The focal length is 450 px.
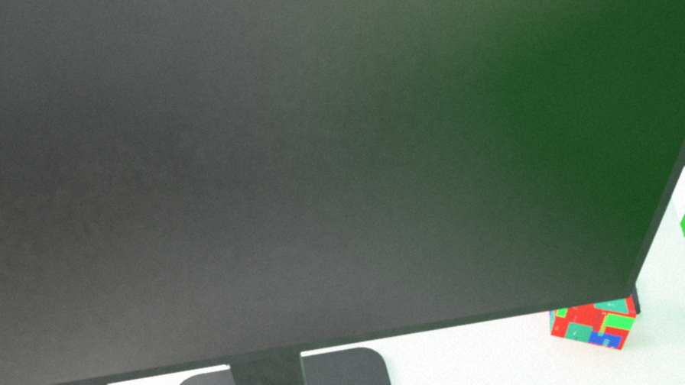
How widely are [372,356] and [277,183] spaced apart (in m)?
0.288

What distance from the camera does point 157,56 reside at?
0.690 feet

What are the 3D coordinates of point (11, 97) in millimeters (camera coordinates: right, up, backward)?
(-155, 45, -210)

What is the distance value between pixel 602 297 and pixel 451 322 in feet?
0.413

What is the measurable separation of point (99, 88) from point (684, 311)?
615 mm

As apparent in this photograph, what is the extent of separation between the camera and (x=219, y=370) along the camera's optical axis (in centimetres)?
47.1

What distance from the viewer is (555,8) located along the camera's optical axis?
227 millimetres

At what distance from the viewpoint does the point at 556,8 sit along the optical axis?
0.227 meters

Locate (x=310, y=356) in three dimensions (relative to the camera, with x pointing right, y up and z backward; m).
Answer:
(-0.035, -0.175, -0.478)

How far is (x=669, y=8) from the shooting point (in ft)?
0.776

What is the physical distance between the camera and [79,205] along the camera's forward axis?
9.68 inches

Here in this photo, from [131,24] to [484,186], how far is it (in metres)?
0.213

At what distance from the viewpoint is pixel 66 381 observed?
1.045ft

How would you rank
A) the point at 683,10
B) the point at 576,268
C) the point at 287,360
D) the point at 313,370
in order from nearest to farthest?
1. the point at 683,10
2. the point at 576,268
3. the point at 287,360
4. the point at 313,370

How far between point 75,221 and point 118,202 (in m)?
0.027

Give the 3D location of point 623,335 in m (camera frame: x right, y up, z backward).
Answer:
(0.289, -0.147, -0.461)

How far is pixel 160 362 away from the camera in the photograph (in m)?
0.323

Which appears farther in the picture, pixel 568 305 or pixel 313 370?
pixel 313 370

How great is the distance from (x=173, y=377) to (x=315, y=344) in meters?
0.227

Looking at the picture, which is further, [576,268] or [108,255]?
[576,268]

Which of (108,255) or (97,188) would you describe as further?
(108,255)

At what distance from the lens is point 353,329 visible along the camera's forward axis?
336 millimetres

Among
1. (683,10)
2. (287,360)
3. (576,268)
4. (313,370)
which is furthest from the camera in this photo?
(313,370)
